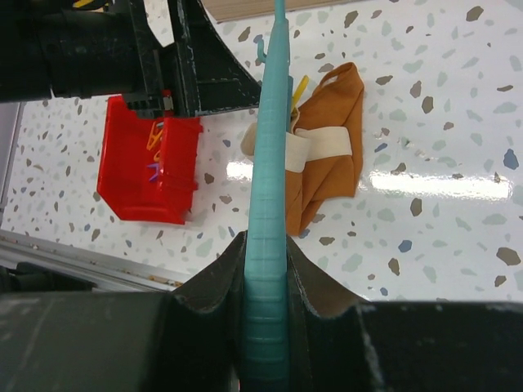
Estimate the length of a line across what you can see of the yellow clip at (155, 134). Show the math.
Actual span ≈ 4.2 cm
Edges: (152, 148), (158, 122)
Span in the image = sqrt((158 - 152)^2 + (148 - 122)^2) = 27 px
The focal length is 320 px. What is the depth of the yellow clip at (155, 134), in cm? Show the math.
Distance = focal length * actual span / span in the image = 320 * 4.2 / 27 = 49.8 cm
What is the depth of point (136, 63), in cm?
23.0
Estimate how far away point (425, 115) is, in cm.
37.0
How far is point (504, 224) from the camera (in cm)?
32.8
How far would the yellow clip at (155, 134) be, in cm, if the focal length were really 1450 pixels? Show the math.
Distance = focal length * actual span / span in the image = 1450 * 4.2 / 27 = 225.6 cm
